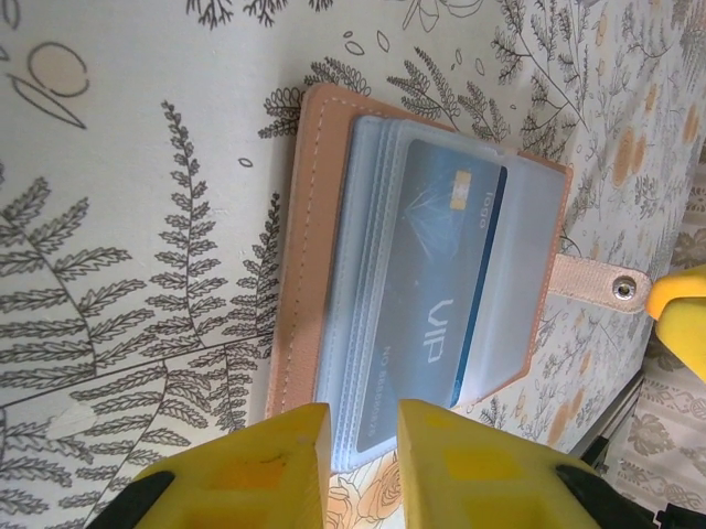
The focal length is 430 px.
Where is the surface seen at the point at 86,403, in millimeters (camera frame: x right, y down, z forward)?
(-48, 25, 76)

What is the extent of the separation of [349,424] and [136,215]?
74 mm

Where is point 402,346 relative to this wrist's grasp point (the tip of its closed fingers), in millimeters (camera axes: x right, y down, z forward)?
(11, -11, 27)

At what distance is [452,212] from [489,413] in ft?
0.46

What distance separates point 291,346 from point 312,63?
0.06 m

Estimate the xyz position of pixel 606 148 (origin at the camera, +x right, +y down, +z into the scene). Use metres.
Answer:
(0.148, -0.070, 0.253)

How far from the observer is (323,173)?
9.4 cm

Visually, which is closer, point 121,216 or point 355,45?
point 121,216

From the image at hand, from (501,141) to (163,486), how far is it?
5.94 inches

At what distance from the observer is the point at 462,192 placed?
124mm

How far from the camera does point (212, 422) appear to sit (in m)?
0.10

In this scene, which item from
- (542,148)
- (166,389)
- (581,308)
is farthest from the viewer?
(581,308)

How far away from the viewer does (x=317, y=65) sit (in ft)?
0.31

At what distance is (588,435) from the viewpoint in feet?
1.42

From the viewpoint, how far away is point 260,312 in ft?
0.33

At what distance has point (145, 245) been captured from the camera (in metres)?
0.08

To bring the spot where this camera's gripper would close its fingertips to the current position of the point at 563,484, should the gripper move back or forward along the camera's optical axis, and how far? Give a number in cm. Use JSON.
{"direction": "back", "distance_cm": 3.5}

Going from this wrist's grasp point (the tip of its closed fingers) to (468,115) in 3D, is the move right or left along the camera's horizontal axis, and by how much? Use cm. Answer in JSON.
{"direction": "right", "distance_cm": 3.5}

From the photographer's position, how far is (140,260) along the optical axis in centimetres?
7.7

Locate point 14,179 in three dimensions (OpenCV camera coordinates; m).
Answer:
(-0.050, -0.013, 0.062)

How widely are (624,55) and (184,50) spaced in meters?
0.26

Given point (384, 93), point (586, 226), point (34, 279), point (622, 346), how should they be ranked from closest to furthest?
point (34, 279), point (384, 93), point (586, 226), point (622, 346)

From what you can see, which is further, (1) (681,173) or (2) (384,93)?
(1) (681,173)

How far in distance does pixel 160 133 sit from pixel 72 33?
0.059 feet

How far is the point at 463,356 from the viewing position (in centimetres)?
15.2

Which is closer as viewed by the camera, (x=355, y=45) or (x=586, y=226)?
(x=355, y=45)

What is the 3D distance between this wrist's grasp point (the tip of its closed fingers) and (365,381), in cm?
2.0
